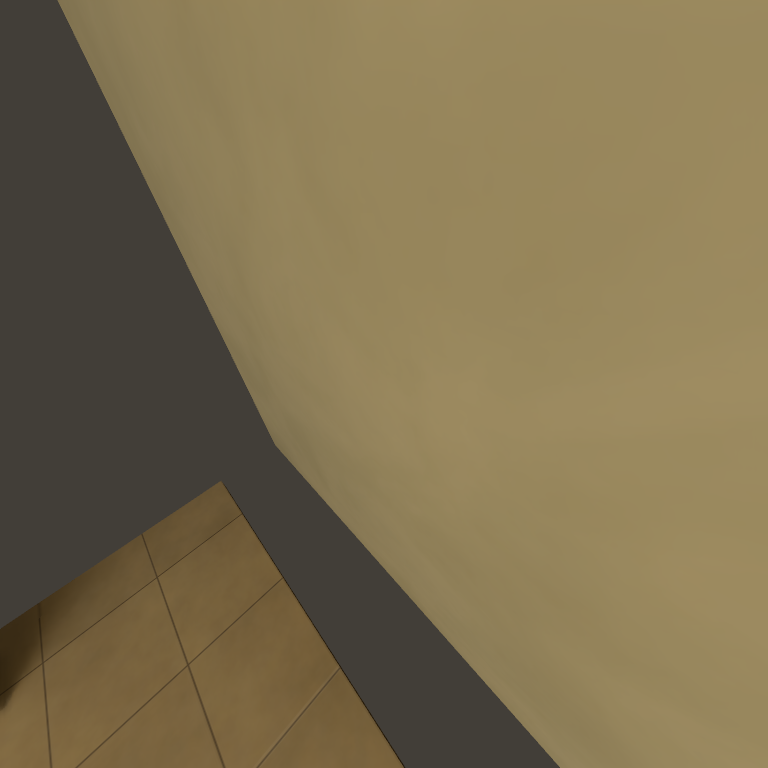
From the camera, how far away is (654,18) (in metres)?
0.109

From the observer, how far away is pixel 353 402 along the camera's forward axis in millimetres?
485

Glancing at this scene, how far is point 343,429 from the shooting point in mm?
587

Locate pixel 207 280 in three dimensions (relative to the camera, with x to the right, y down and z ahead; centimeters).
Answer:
(-44.1, -25.8, 76.7)

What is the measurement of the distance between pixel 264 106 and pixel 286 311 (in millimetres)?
258

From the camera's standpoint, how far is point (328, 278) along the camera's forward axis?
0.354m

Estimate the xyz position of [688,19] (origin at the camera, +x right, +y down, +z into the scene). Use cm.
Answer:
(10.4, -12.4, 10.5)

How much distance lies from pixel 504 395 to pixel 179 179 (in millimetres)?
663

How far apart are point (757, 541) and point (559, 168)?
22.8 cm

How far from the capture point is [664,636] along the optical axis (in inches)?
10.09

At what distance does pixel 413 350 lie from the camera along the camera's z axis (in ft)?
1.006

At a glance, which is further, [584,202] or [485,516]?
[485,516]

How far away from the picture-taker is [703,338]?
143 mm

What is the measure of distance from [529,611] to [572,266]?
1.476 ft

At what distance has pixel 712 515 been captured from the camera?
18.0cm

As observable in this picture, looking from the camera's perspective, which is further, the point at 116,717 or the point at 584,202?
the point at 116,717

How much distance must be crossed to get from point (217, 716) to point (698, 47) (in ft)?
4.189

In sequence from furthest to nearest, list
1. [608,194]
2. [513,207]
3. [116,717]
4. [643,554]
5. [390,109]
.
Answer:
[116,717], [643,554], [390,109], [513,207], [608,194]

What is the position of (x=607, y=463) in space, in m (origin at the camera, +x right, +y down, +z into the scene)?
(0.155, 0.055, 0.213)

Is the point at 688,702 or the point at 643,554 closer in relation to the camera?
the point at 643,554

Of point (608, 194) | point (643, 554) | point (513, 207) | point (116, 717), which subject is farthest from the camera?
point (116, 717)

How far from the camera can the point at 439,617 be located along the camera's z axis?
79.0cm

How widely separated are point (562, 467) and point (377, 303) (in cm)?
22.0
